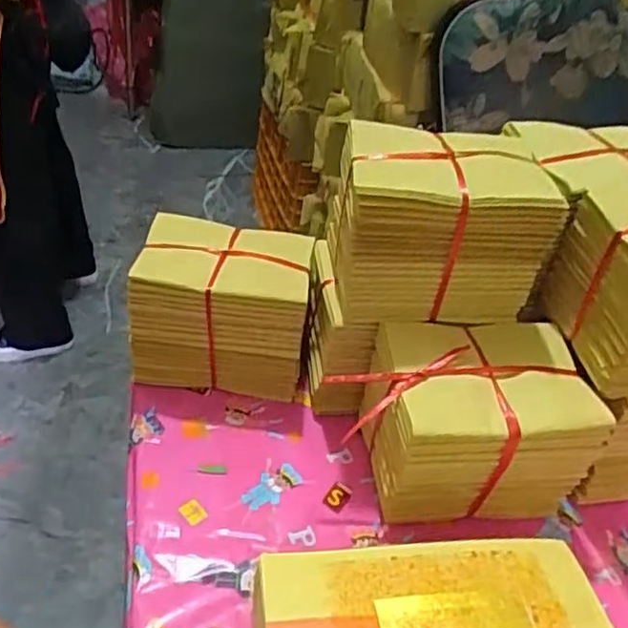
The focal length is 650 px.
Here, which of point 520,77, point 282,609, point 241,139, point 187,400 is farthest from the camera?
point 241,139

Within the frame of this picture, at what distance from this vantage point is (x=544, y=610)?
453 mm

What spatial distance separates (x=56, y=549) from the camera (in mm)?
1327

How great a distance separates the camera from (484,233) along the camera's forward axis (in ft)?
1.664

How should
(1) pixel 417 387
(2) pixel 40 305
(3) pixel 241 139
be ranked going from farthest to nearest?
(3) pixel 241 139
(2) pixel 40 305
(1) pixel 417 387

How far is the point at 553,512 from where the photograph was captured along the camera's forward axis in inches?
22.87

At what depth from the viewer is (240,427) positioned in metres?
0.625

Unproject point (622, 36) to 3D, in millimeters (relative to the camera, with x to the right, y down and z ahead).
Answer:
(553, -497, 1168)

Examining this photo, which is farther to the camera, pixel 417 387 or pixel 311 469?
pixel 311 469

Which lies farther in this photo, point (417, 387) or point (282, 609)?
point (417, 387)

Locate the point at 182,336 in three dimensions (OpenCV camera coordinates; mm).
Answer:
(-123, 21, 609)

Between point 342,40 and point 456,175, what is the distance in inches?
50.54

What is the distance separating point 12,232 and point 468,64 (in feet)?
4.077

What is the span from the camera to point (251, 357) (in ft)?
2.040

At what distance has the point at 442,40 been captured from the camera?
1.201 metres

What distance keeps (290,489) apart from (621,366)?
0.954ft

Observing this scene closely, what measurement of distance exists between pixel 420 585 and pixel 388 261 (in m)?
0.238

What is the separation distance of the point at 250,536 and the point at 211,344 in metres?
0.177

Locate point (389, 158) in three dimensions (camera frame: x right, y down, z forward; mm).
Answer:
(61, -126, 525)

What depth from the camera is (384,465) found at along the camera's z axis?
556 mm

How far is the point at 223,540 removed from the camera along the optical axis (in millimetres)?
534

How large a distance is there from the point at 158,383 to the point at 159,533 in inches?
6.39

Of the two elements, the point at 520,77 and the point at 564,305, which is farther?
the point at 520,77
